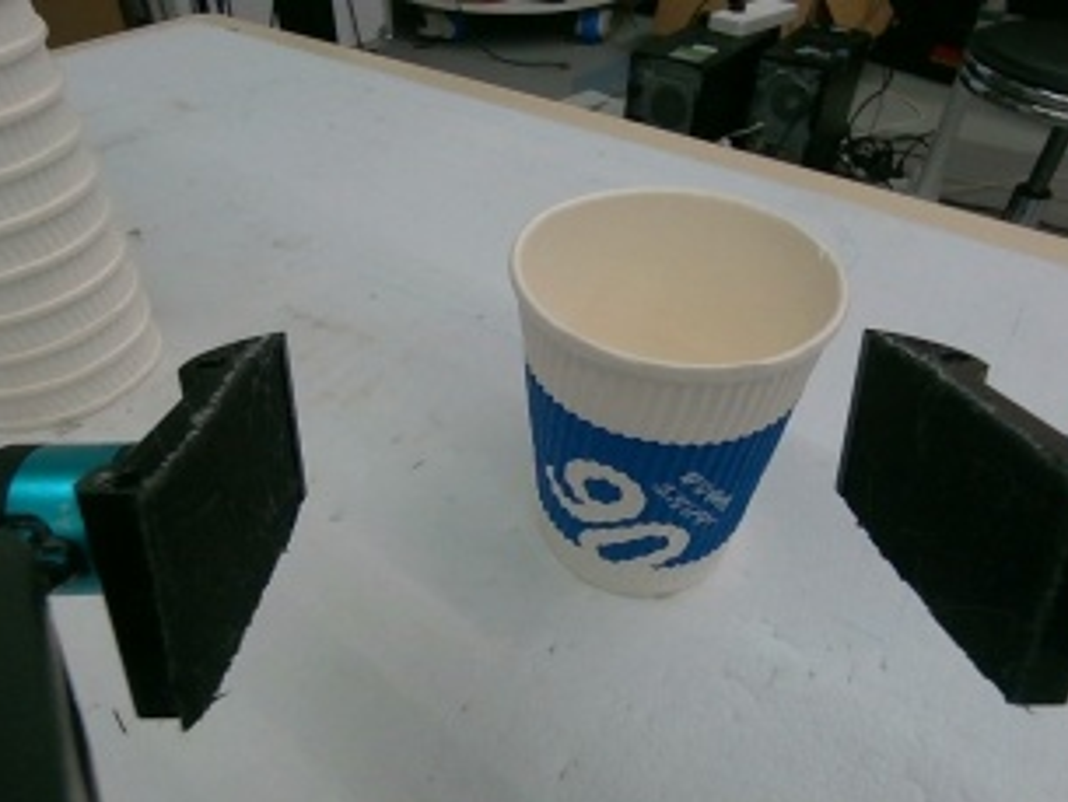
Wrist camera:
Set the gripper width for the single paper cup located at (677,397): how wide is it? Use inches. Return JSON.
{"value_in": 2.6}

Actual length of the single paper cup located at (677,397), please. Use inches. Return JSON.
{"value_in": 4.1}

